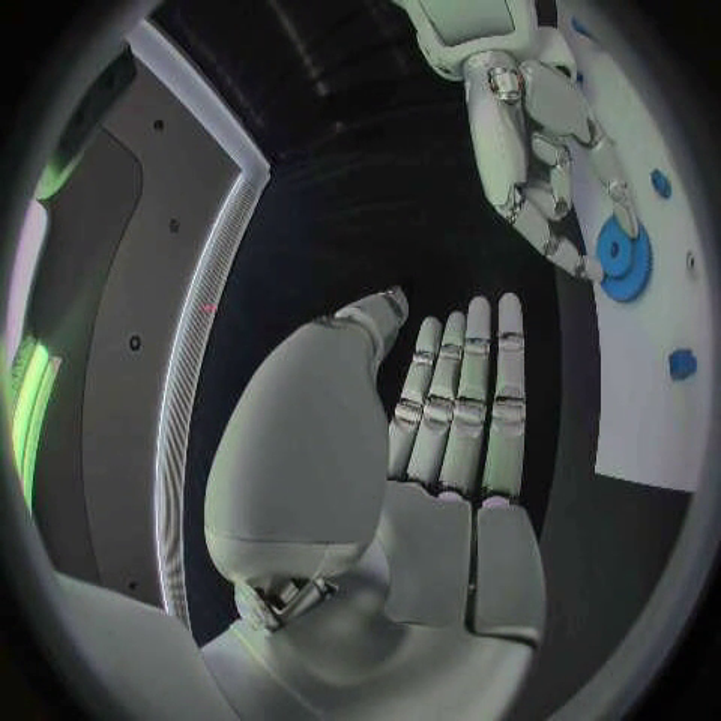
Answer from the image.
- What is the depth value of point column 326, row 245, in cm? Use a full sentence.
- Point column 326, row 245 has a depth from the camera of 80.0 centimetres.
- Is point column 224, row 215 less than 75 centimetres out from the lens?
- no
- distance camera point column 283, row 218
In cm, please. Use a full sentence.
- The estimated depth of point column 283, row 218 from the camera is 99.7 centimetres.
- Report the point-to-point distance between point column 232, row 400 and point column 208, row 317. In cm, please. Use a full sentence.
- The distance separating point column 232, row 400 and point column 208, row 317 is roughly 56.4 centimetres.
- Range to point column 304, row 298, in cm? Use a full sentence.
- In this image, the depth of point column 304, row 298 is roughly 78.9 centimetres.
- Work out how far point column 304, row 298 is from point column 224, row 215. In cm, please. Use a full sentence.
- The vector from point column 304, row 298 to point column 224, row 215 has a length of 100.4 centimetres.
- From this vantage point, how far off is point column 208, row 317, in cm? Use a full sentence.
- Judging by eye, point column 208, row 317 is 108.7 centimetres from the camera.
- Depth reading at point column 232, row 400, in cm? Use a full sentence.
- From where the picture was taken, point column 232, row 400 is about 87.0 centimetres away.
